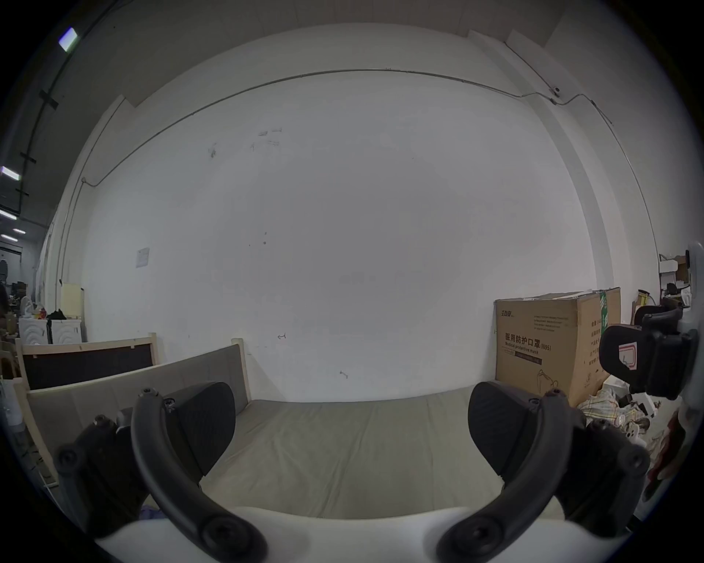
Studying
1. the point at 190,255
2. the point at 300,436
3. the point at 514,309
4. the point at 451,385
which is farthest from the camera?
the point at 190,255

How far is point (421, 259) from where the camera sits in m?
1.091

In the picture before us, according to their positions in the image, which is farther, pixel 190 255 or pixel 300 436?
pixel 190 255

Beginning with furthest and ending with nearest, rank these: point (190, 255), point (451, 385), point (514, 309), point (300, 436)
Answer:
point (190, 255), point (451, 385), point (514, 309), point (300, 436)

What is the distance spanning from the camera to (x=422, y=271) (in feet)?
3.562

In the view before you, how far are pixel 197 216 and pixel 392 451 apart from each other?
1.784 m

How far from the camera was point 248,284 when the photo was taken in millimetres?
1128

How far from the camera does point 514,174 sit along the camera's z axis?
1.100 meters

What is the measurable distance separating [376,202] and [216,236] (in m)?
1.047

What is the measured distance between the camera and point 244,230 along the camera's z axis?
3.807 feet

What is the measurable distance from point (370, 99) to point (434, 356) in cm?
187.0

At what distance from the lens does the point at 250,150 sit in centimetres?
121.7

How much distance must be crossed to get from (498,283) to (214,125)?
103.42 inches

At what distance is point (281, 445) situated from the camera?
61.9 centimetres

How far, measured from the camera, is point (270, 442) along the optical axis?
636 mm

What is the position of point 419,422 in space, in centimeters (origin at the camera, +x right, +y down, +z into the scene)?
(29.0, 60.7, 74.3)

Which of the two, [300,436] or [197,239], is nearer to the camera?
[300,436]

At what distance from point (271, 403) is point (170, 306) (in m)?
1.024

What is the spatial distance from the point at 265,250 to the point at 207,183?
0.826 m

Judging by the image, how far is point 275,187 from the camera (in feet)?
3.851

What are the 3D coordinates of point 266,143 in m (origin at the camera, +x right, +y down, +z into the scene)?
(-0.622, -1.015, 1.215)

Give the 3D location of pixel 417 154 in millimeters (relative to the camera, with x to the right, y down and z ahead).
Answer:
(420, -832, 1148)
